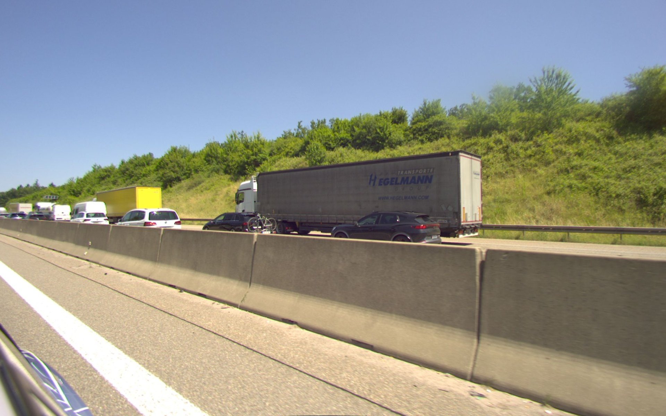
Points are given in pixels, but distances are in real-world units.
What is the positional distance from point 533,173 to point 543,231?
33.0ft

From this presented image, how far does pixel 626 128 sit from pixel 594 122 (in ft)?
7.95

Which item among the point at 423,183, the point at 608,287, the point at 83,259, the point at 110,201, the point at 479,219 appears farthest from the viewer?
the point at 110,201

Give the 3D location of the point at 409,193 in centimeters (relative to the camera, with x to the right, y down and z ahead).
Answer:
(363, -59, 1540)

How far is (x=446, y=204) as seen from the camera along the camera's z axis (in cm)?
1427

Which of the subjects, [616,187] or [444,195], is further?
[616,187]

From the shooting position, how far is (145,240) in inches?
328

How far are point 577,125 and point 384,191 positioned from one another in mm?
22196

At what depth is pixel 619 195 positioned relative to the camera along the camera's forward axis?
19.7m

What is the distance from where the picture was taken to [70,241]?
1284 centimetres

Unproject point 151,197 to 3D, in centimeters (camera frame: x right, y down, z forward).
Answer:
(-1893, -94, 3708)

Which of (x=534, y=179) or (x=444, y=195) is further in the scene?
(x=534, y=179)

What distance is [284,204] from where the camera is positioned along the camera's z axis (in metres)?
21.1

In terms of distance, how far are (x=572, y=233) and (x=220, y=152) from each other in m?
60.3

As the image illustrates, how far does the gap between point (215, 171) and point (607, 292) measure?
66.8 meters

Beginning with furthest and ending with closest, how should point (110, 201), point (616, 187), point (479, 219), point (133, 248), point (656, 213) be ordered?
point (110, 201) → point (616, 187) → point (656, 213) → point (479, 219) → point (133, 248)

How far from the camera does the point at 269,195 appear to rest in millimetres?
21955

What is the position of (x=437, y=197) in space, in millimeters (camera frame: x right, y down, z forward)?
(4608, -369, 14513)

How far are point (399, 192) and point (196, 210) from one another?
41234 millimetres

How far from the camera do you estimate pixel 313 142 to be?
52.1 m

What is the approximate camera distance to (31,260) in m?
10.9

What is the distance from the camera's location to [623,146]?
23629 mm

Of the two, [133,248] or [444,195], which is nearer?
[133,248]
